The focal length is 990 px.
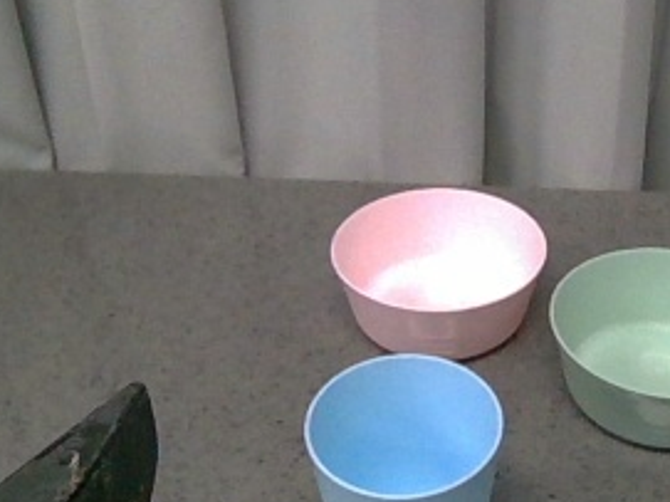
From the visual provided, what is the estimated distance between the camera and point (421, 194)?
1.981 ft

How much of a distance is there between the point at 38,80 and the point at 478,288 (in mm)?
360

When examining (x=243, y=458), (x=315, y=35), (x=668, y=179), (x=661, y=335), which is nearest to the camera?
(x=243, y=458)

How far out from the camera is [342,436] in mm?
417

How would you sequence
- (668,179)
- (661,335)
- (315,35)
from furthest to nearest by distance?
(668,179) > (315,35) > (661,335)

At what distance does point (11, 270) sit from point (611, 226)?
388 millimetres

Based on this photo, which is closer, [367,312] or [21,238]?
[367,312]

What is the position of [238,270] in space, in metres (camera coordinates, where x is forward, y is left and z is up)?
(0.628, 0.058, -0.012)

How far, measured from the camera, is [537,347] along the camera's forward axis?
544mm

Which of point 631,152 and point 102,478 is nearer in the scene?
point 102,478

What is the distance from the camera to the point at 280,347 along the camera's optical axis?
56.2 centimetres

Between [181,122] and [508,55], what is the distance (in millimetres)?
233

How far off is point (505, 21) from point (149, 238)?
276 mm

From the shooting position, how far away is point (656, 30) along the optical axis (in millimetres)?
632

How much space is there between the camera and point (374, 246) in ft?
1.939

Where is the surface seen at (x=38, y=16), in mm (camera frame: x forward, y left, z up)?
(694, 202, 162)

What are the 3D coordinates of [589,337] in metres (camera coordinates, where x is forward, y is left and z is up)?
(0.527, -0.139, -0.047)

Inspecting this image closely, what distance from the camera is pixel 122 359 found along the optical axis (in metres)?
0.565

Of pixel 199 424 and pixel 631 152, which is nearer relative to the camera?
pixel 199 424

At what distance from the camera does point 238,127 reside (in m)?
0.715

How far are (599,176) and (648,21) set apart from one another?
0.395 ft

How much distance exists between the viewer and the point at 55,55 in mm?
709

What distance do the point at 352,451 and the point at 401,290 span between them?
182 mm
